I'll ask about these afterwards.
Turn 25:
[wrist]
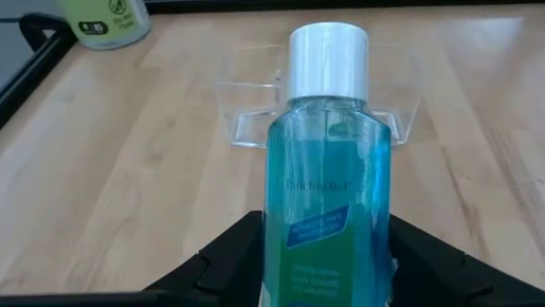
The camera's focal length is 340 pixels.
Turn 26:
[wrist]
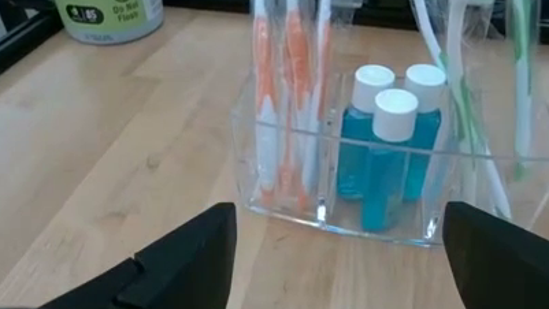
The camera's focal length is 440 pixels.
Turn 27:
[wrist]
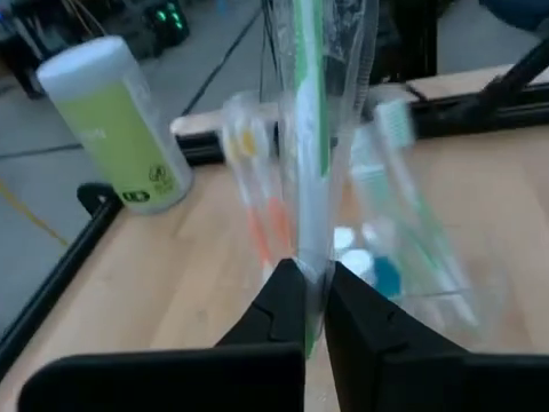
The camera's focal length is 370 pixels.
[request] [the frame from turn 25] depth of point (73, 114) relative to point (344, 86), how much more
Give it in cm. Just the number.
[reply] 32.1
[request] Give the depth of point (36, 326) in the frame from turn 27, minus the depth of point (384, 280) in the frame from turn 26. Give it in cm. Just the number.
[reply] 15.9
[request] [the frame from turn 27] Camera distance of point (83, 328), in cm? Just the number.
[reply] 40.0
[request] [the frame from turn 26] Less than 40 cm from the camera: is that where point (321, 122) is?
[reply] yep
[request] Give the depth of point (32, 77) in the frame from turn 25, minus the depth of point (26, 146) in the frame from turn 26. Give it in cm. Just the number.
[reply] 9.6
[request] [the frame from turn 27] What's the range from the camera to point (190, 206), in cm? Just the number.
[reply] 51.7
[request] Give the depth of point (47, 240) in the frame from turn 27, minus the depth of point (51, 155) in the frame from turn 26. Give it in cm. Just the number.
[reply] 174.7
